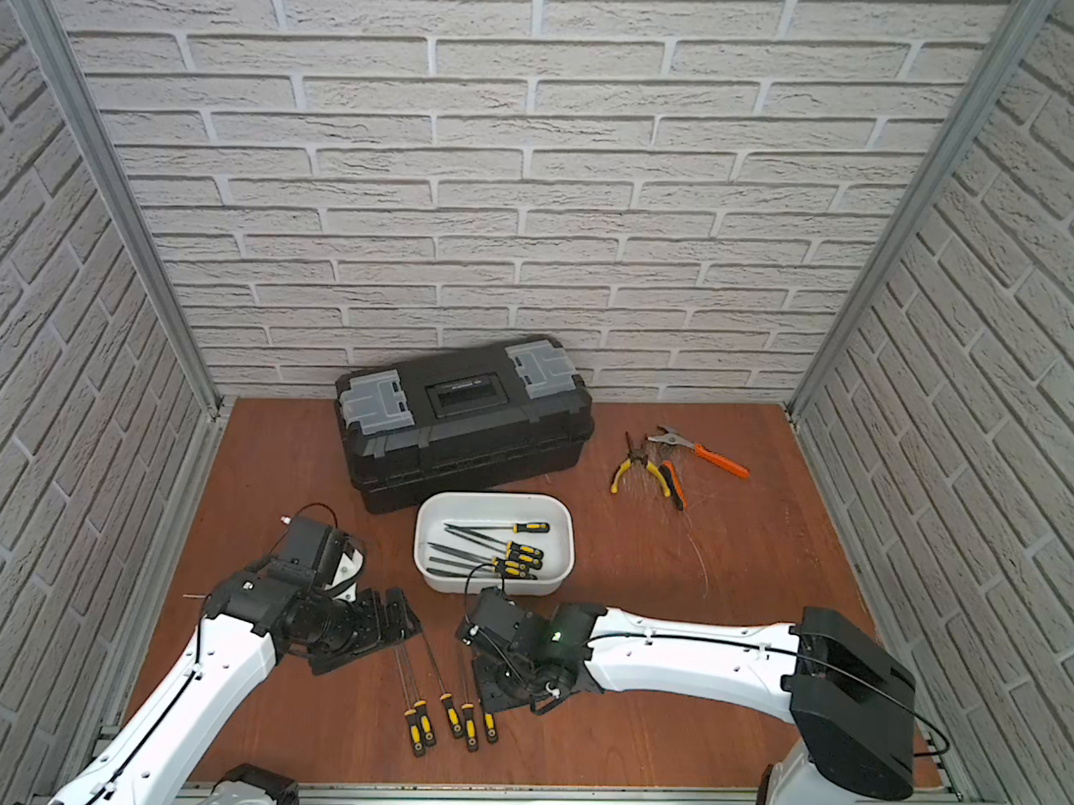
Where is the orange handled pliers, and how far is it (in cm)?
(666, 438), 116.8 cm
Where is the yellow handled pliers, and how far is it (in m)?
(639, 454), 1.147 m
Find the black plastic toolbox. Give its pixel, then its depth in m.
(470, 419), 0.970 m
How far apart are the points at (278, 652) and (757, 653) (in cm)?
40.4
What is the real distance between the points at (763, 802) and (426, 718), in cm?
41.8
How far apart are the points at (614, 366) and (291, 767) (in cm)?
87.5
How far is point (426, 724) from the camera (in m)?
0.83
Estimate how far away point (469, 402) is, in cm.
100.0
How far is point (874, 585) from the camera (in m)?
1.04
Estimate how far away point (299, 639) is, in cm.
58.7
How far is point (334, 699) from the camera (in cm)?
87.1
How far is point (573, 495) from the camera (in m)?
1.10
